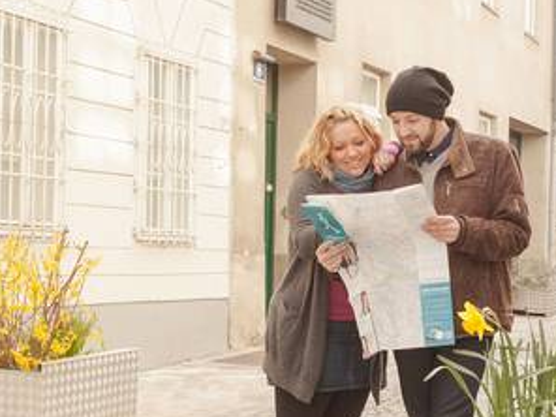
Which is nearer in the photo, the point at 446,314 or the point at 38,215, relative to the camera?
the point at 446,314

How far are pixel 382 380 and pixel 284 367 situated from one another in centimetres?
35

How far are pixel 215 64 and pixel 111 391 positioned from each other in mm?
5720

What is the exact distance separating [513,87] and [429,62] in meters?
4.66

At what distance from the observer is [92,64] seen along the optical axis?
10.7 meters

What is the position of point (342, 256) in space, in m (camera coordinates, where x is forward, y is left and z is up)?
(4.18, -0.20, -0.15)

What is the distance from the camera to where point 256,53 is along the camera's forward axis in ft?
44.1

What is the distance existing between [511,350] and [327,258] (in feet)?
2.99

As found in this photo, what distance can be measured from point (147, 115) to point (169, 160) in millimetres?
556

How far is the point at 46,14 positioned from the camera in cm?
1011

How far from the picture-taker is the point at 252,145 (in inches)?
530

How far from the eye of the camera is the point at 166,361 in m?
11.7

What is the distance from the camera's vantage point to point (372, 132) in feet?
14.5

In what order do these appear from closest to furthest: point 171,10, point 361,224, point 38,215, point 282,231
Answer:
point 361,224, point 38,215, point 171,10, point 282,231

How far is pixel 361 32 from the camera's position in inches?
621

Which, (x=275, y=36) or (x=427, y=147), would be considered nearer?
(x=427, y=147)

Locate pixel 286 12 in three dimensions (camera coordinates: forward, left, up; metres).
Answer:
(13.60, -0.09, 1.99)

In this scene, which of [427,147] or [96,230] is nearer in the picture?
[427,147]

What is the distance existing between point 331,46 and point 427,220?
11.1m

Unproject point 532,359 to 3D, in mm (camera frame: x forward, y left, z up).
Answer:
(3486, -676, -403)

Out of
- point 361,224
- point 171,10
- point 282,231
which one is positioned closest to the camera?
point 361,224

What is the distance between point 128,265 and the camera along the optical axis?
11.2 metres

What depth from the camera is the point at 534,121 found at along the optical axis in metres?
23.5
